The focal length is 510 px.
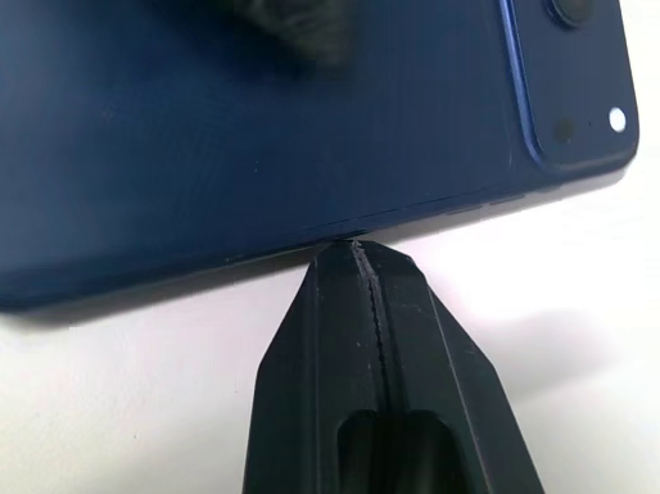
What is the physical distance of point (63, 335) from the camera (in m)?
0.09

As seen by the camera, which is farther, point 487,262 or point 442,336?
point 487,262

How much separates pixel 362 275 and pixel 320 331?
1.6cm

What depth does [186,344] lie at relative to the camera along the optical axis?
3.64 inches

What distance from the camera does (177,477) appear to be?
0.09m

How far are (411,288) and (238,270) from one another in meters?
0.03

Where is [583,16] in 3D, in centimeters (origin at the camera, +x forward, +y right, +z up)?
(12.4, 6.2, 5.7)

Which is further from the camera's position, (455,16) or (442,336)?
(455,16)

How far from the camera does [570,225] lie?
0.435 ft

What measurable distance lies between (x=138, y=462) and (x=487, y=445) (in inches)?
2.38

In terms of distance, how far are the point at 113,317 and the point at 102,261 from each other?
0.046ft

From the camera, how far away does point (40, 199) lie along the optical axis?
75 millimetres

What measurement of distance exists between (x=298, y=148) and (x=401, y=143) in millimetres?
23

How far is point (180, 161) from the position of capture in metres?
0.08

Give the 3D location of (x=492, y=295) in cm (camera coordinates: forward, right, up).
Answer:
(11.9, 3.8, -1.1)

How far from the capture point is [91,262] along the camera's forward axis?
79 millimetres

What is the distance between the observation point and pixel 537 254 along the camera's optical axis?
0.416 feet

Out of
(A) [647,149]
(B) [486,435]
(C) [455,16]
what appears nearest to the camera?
(B) [486,435]

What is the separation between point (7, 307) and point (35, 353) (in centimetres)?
1.2

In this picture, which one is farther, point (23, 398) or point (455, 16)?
point (455, 16)

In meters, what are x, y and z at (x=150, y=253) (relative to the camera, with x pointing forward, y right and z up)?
(0.082, -0.030, -0.001)

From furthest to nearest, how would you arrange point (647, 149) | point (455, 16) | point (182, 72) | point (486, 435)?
point (647, 149), point (455, 16), point (182, 72), point (486, 435)

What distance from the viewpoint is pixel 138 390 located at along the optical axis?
0.09 meters
